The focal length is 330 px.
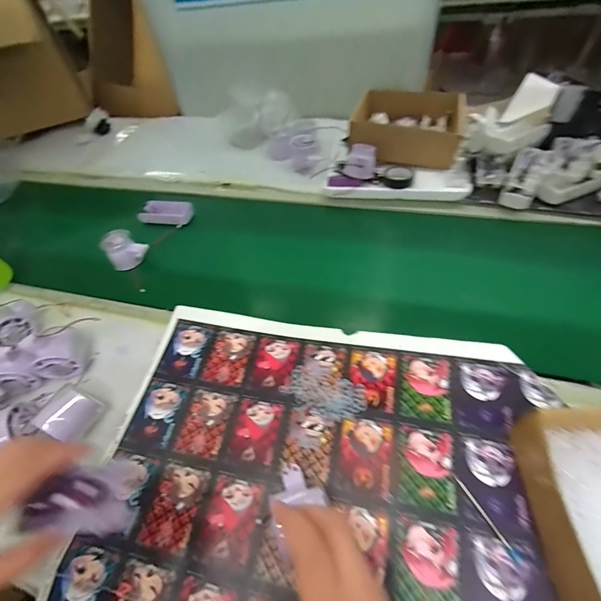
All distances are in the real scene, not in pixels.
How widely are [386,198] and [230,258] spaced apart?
351 millimetres

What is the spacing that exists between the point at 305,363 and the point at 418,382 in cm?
14.7

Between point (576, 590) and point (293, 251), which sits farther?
point (293, 251)

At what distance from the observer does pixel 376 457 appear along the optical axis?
1.217 ft

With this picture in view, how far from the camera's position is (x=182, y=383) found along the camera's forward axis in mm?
445

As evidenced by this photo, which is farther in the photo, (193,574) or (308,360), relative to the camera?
(308,360)

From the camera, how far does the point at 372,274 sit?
2.345 feet

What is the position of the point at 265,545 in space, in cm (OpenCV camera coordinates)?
(-3.6, 25.2, 33.4)

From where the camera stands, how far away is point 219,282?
0.746 m

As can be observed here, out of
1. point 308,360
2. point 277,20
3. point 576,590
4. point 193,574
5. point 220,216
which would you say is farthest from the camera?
point 277,20

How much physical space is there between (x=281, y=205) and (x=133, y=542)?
23.06 inches

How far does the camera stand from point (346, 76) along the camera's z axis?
2.641 feet

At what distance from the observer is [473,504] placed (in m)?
0.335

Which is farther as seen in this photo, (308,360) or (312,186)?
(312,186)

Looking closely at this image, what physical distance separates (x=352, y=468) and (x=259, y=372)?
0.167 metres

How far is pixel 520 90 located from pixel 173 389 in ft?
5.728

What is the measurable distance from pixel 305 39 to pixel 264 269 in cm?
56.8

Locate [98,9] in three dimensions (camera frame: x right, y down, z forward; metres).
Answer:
(-0.685, -0.986, 1.103)

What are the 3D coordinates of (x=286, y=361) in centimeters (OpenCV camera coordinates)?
(-2.0, 8.4, 45.5)

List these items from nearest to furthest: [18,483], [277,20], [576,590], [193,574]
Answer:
[18,483], [576,590], [193,574], [277,20]

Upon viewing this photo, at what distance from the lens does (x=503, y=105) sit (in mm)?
1434

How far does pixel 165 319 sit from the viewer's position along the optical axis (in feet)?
1.675

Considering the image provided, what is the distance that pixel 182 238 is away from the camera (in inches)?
27.25
